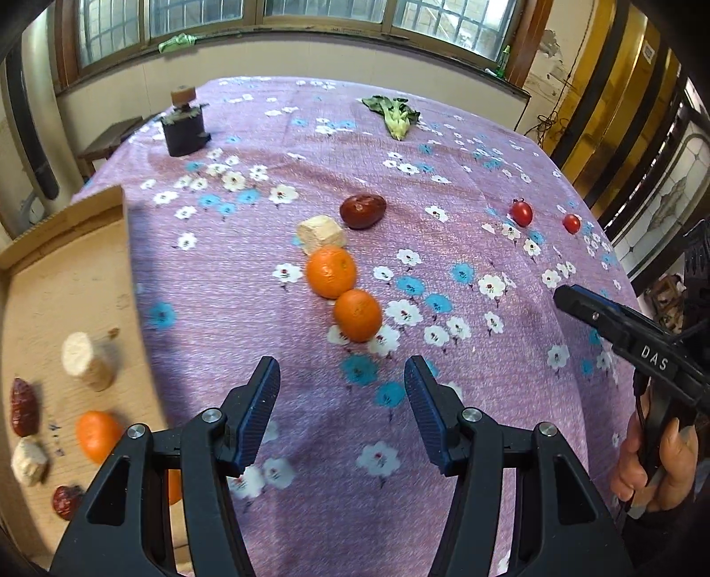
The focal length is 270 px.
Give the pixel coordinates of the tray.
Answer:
(67,284)

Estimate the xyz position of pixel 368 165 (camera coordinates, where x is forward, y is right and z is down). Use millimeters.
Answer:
(305, 32, -151)

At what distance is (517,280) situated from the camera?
23.5cm

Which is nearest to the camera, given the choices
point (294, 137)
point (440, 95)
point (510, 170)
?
point (294, 137)

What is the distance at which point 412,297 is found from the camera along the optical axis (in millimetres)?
208

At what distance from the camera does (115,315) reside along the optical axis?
6.18 inches

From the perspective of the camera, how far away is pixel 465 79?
2.983ft

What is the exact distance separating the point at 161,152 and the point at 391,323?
14.50 inches

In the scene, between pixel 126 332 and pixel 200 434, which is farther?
pixel 126 332

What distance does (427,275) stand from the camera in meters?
0.224

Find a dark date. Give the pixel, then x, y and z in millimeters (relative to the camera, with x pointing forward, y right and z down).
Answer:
(363, 211), at (222, 18, -67)

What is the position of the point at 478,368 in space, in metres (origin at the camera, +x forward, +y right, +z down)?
(0.182, 0.103, 0.058)

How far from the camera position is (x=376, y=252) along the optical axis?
0.229 meters

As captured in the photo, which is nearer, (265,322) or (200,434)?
(200,434)

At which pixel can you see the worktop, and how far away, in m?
(466, 147), 0.407 m

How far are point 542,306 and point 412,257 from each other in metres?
0.143

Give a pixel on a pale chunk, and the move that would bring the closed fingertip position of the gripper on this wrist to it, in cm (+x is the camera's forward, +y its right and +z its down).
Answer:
[321, 234], offset (6.6, -1.5, -7.6)

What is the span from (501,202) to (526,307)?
17.8 centimetres

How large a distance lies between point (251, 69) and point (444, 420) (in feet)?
4.676

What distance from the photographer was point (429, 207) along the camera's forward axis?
27.1 centimetres

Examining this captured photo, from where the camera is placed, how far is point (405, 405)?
162 millimetres
